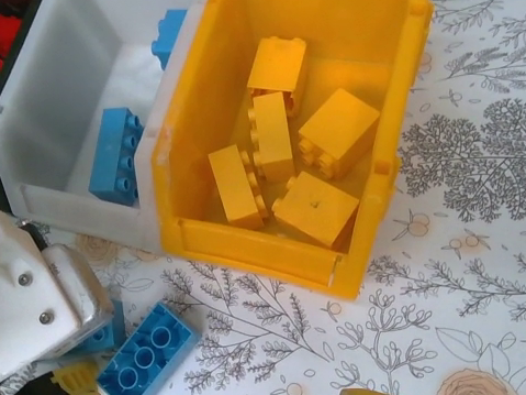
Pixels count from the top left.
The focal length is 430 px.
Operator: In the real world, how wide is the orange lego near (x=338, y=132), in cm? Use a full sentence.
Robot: Width-wise, the orange lego near (x=338, y=132) comes in at 4.8 cm.
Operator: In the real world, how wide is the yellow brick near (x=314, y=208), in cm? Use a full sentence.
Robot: Width-wise, the yellow brick near (x=314, y=208) comes in at 3.8 cm.
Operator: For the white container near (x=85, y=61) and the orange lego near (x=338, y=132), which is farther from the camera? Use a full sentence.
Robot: Of the two, the white container near (x=85, y=61) and the orange lego near (x=338, y=132), the farther is the white container.
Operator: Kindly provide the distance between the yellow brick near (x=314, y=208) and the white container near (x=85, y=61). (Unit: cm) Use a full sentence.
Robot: The actual distance between the yellow brick near (x=314, y=208) and the white container near (x=85, y=61) is close to 21.2 cm.
